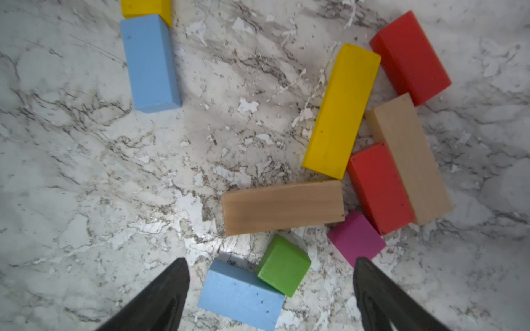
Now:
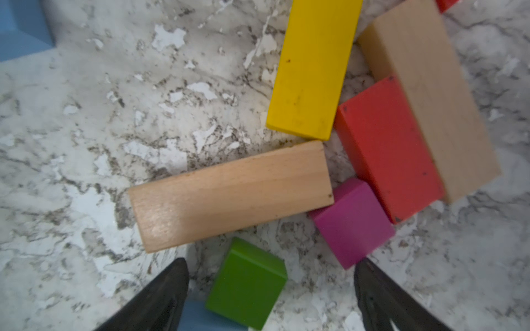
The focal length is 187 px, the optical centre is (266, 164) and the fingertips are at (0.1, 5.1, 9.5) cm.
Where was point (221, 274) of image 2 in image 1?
[266, 257]
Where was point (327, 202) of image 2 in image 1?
[340, 219]
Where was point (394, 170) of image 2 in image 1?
[382, 200]
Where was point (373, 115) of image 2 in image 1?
[370, 165]
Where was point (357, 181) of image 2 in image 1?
[359, 211]
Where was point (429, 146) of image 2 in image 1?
[405, 187]
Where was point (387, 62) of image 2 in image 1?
[381, 134]
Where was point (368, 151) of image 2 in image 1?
[366, 187]
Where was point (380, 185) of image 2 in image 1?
[373, 209]
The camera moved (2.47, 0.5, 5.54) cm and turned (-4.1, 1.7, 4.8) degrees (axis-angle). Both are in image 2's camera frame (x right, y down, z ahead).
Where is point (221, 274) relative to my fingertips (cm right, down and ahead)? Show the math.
Match in image 1: (266, 257)
Lens distortion: small
With the camera's turn undone = (266, 257) rotated by (4.1, -1.7, -4.8) degrees = (268, 241)
Shift in x = 268 - 221 = 47 px
Pixels from centre = 268 - 266 = 2 px
Depth = (focal length * move right - pixels from centre * move ahead) / shift = (187 * 2.47 - 2 * 5.54) / 47 = (461.89 - 11.08) / 47 = 450.81 / 47 = 9.6 cm
Right of the camera ≈ -2.3 cm
Down from the camera ≈ 5.3 cm
Offset = (right, down, depth) - fingertips = (-2.3, 5.3, 9.6) - (0.1, 5.1, 9.5) = (-2.4, 0.2, 0.1) cm
Between the fingers? maybe
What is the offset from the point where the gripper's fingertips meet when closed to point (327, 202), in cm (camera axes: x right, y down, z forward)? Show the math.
Match in image 1: (340, 219)
Lens distortion: small
With the camera's turn undone = (340, 219) rotated by (4.1, -1.7, -4.8) degrees = (336, 198)
Shift in x = 336 - 327 = 9 px, too small to triangulate
Depth by eye ≈ 8.7 cm
Right of the camera ≈ 2.8 cm
Down from the camera ≈ 1.6 cm
Offset = (right, down, depth) - fingertips = (2.8, 1.6, 8.7) - (0.1, 5.1, 9.5) = (2.7, -3.5, -0.8) cm
Between the fingers? no
